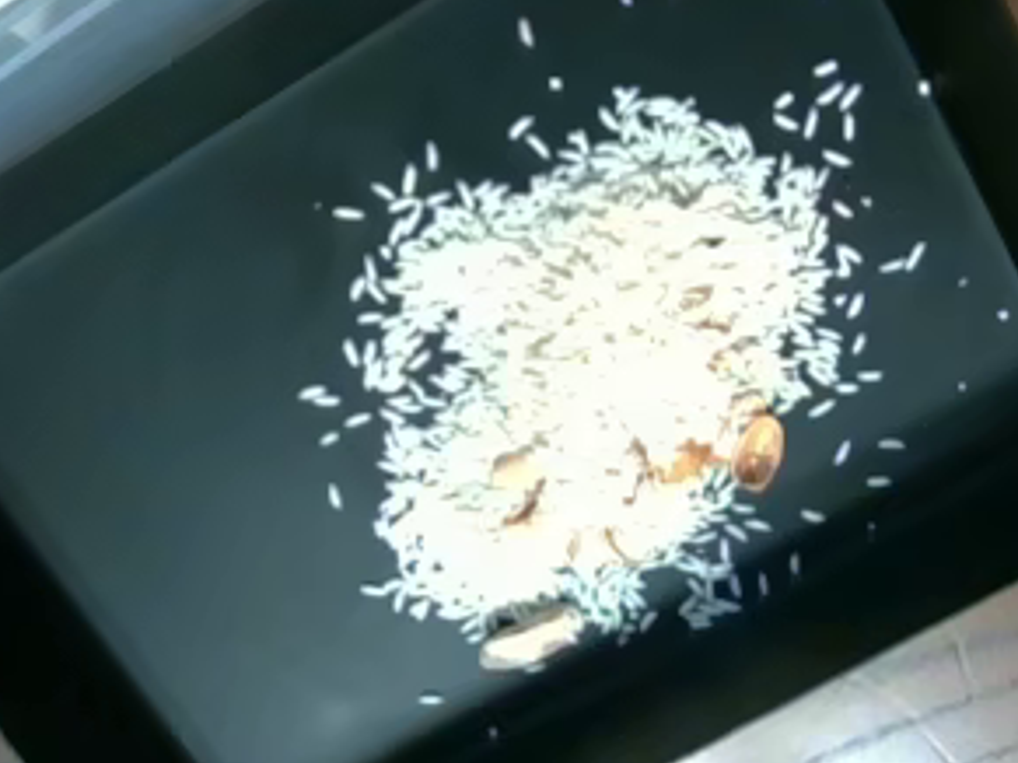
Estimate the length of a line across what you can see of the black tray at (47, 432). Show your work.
Actual size ≈ 19.7 cm
Edge pixels: (280, 2), (675, 755)
Size in the image = √((675 - 280)² + (755 - 2)²) = 850 px
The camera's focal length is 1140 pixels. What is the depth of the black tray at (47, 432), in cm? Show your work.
Distance = focal length × actual size / size in the image = 1140 × 19.7 / 850 = 26.4 cm
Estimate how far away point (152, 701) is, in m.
0.301
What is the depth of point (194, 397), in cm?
28.0
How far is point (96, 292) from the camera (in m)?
0.274
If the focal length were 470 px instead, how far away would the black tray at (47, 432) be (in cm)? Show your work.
Distance = focal length × actual size / size in the image = 470 × 19.7 / 850 = 10.9 cm
